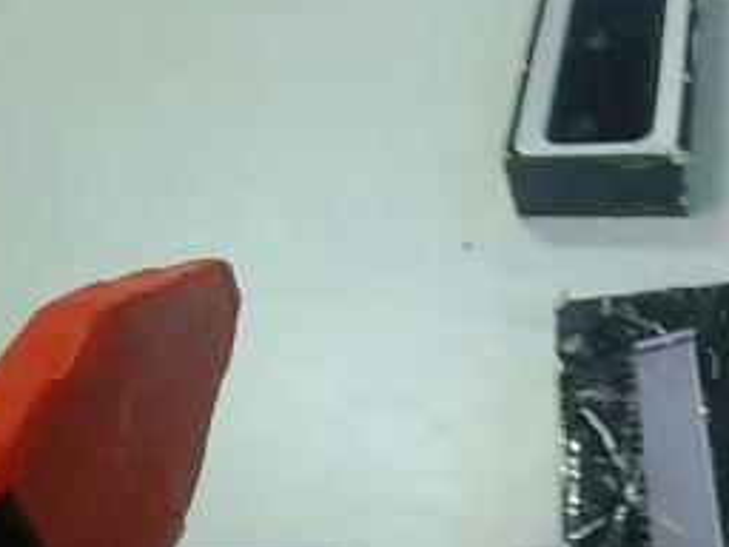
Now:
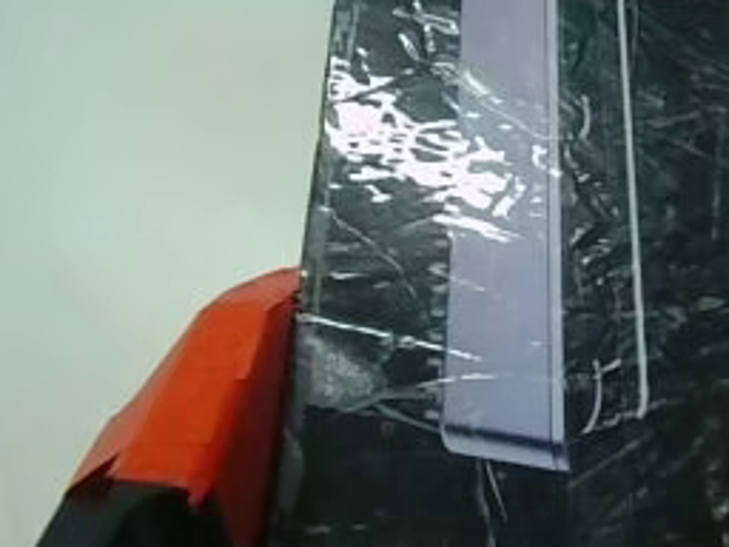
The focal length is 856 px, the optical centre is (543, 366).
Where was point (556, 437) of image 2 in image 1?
out of view
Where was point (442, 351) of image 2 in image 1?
out of view
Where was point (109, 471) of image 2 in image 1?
on the gripper
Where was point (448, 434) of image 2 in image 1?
out of view
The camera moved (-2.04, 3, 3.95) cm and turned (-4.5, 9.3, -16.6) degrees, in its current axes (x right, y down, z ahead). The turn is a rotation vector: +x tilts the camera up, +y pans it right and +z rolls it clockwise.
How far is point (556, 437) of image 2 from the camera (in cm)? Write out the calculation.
Same point in image 1: out of view, so can't triangulate
Depth ≈ 9.7 cm
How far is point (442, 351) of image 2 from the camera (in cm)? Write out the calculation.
Same point in image 1: out of view, so can't triangulate
Depth ≈ 10.1 cm
